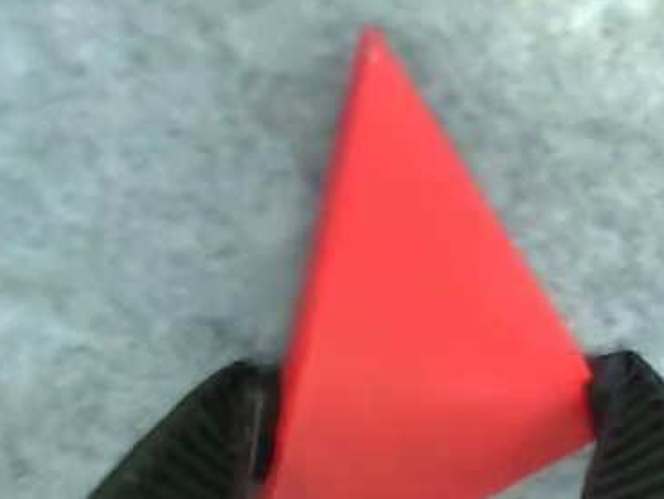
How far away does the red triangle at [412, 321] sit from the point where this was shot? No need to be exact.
about 10 cm
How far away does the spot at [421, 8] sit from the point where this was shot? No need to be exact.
about 9 cm
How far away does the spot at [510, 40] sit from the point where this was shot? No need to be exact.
about 9 cm
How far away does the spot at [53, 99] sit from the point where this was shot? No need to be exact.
about 10 cm
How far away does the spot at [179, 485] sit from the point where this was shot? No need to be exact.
about 9 cm
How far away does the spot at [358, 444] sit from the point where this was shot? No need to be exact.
about 11 cm
